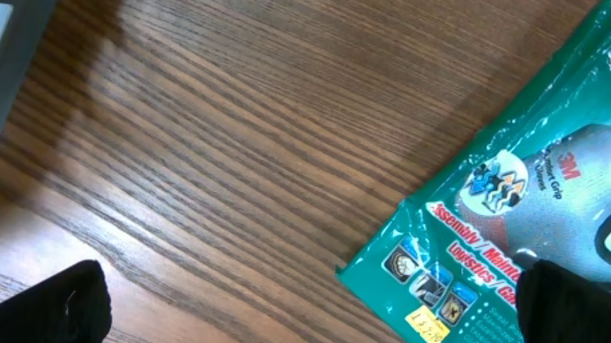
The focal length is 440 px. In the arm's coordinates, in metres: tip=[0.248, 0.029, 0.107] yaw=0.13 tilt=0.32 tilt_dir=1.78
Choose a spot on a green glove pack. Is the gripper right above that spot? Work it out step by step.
Green glove pack: at (592, 184)
Spot straight below the gripper: (324, 166)
Error right in the picture: about 0.124 m
Error up in the picture: about -0.003 m
Picture right, in the arm's axes = (cos(yaw), sin(yaw)) = (cos(0.13), sin(0.13)) = (0.992, 0.130)
Picture up, in the arm's axes = (-sin(yaw), cos(yaw)) = (-0.130, 0.992)
Move = error right * picture right + error up * picture up = 0.124 * (0.992, 0.130) + (-0.003) * (-0.130, 0.992) = (0.123, 0.013) m
Target = tip + move = (0.248, 0.029) + (0.123, 0.013) = (0.371, 0.042) m
Distance to move = sqrt(0.123^2 + 0.013^2) = 0.124 m
Lined up (within 0.02 m)? 0.124 >= 0.02, so no
